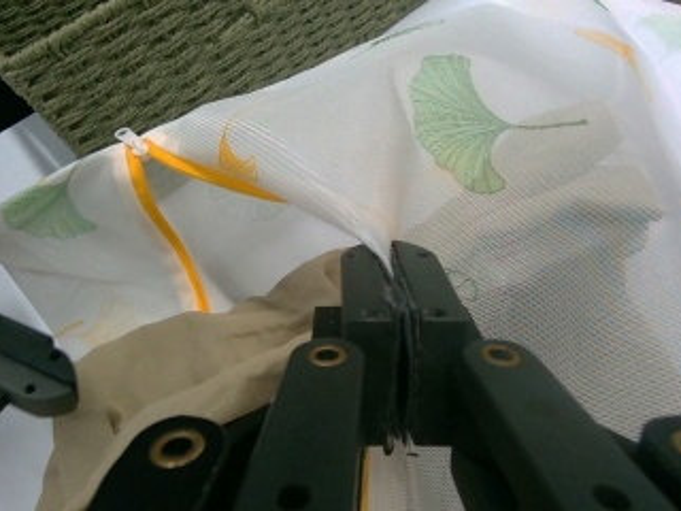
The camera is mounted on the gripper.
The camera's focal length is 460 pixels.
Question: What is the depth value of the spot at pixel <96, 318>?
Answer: 272 millimetres.

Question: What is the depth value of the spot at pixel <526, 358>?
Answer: 70 millimetres.

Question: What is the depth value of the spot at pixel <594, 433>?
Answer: 55 millimetres.

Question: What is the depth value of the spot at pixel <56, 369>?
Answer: 162 millimetres.

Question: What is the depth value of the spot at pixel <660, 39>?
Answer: 309 millimetres.

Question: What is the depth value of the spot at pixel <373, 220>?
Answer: 130 millimetres.

